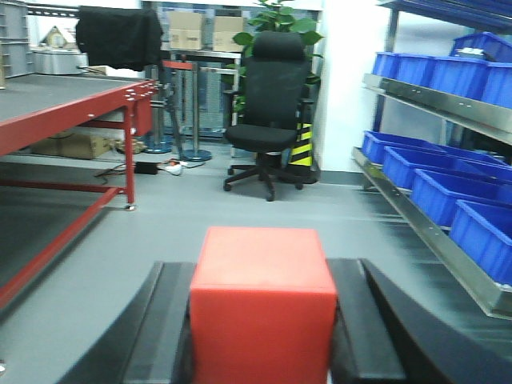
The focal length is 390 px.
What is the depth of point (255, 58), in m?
3.035
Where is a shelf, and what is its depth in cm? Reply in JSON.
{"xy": [432, 100], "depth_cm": 176.6}
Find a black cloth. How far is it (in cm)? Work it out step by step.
Location: (120, 36)
Endpoints: (75, 36), (161, 41)
Apparent size = √((161 − 75)² + (41 − 36)²) = 86 px
True size ≈ 51.0 cm
Distance from the camera = focal length × true size / apparent size = 390 × 51.0 / 86 = 231.3 cm
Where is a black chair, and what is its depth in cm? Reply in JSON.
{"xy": [268, 96], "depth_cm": 302.9}
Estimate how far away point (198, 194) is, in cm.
281.6
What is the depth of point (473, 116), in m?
1.437
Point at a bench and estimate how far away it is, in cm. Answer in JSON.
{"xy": [76, 108], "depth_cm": 170.8}
